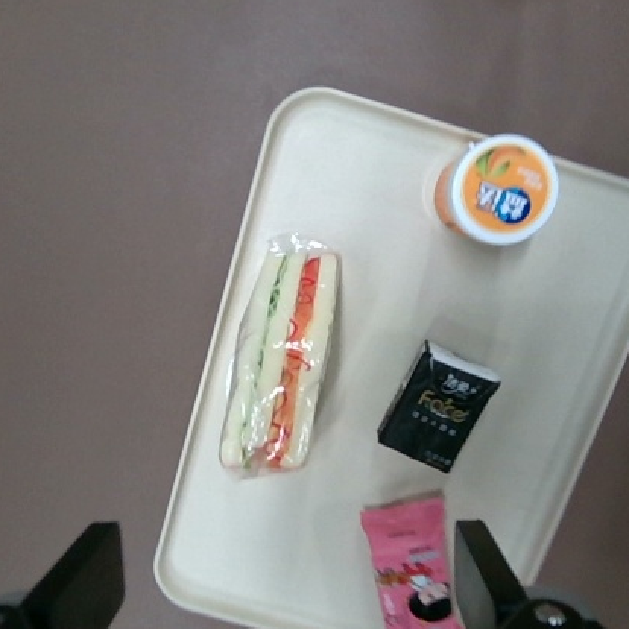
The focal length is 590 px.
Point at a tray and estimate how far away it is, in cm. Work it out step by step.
Pixel: (265, 553)
Edge pixels: (213, 335), (589, 447)
Size in the image = √((589 − 213)² + (447 − 335)²) = 392 px
Real size ≈ 26.7 cm
Distance from the camera = focal length × real size ÷ size in the image = 590 × 26.7 ÷ 392 = 40.2 cm
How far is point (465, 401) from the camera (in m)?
0.367
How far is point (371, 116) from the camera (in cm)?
36.3
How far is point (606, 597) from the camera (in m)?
0.421
